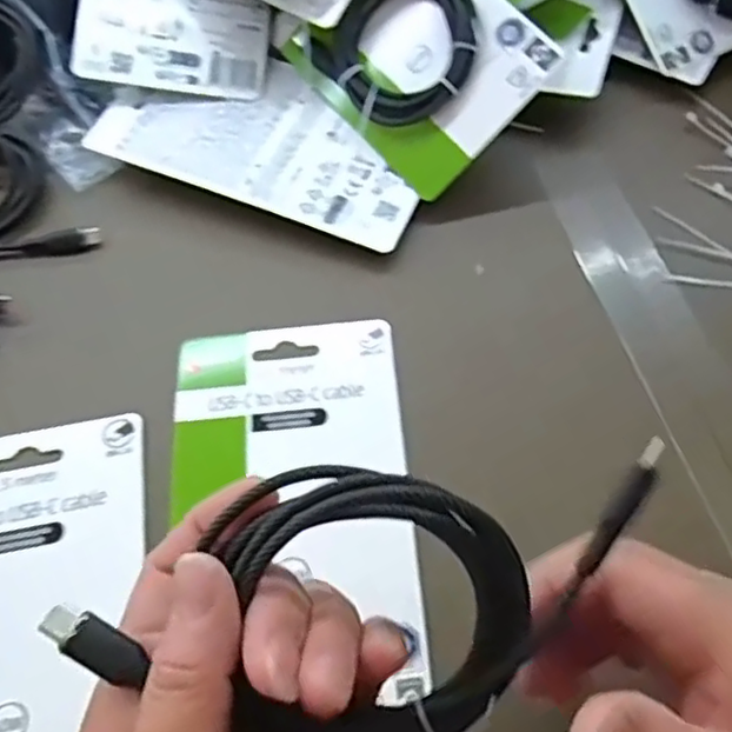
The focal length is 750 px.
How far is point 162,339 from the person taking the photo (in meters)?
0.384

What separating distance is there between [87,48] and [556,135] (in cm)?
26.2

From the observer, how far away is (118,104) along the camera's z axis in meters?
0.423

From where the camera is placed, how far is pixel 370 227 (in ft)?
1.237

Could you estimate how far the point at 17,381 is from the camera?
14.57 inches

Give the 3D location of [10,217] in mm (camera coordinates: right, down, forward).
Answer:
(-188, -79, 402)

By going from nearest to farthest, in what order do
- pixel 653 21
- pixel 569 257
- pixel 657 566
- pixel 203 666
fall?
pixel 203 666, pixel 657 566, pixel 569 257, pixel 653 21

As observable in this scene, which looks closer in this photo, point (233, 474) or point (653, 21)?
point (233, 474)

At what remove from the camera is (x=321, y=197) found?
0.385m

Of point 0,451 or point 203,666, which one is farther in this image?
point 0,451

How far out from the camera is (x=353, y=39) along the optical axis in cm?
39.5

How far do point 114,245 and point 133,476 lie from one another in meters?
0.133

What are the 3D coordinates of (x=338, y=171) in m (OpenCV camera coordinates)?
(-0.015, -0.103, 0.394)

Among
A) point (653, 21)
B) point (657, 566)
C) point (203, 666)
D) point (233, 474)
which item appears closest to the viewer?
point (203, 666)

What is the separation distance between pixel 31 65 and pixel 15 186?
7.7cm

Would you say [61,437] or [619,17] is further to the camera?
[619,17]

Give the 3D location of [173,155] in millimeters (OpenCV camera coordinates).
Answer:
(-102, -112, 398)

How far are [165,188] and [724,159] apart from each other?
0.304 m

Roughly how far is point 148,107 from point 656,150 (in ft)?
0.924

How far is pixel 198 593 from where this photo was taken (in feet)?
0.613

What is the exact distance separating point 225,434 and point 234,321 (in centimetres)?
7.2

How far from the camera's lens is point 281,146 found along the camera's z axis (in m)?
0.399

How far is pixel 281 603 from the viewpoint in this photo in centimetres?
19.0
